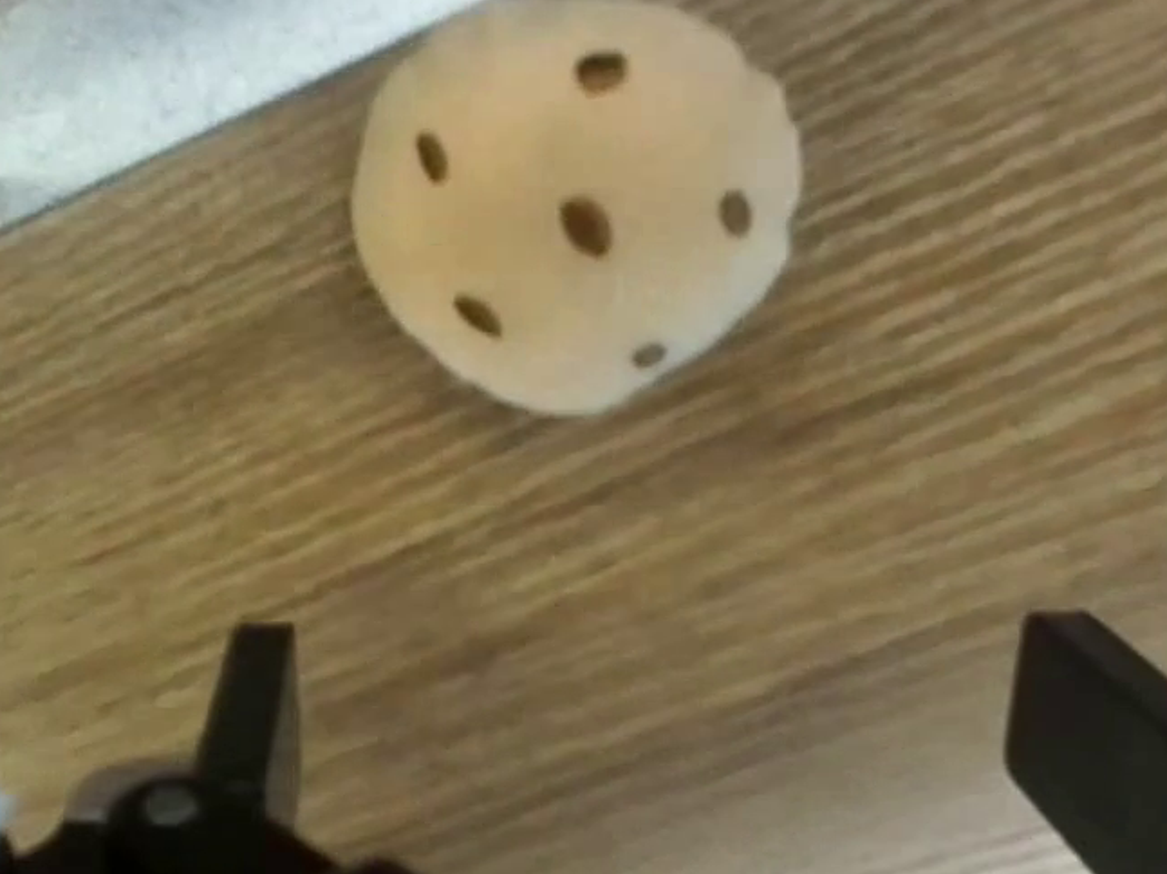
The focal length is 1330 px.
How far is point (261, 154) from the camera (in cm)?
19.4
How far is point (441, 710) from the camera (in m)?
0.223
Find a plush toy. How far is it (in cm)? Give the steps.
Location: (578, 156)
Edges: (420, 341), (725, 36)
Apparent size = sqrt((725 - 420)^2 + (341 - 36)^2) = 431 px
True size ≈ 5.5 cm
Distance = focal length * true size / apparent size = 1330 * 5.5 / 431 = 17.0 cm
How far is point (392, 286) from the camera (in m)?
0.178
